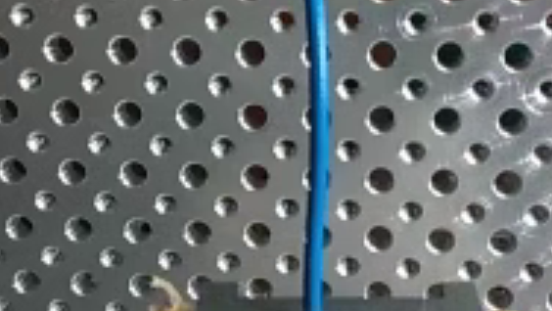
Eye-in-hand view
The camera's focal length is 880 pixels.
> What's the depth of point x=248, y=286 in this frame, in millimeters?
roughly 299 mm
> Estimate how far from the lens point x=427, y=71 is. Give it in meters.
roughly 0.268 m
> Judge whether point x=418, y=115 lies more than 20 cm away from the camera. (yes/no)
yes
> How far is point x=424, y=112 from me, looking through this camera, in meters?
roughly 0.272 m
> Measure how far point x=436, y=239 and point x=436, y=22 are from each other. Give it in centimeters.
roughly 7.2 cm
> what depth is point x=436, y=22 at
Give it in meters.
roughly 0.264 m
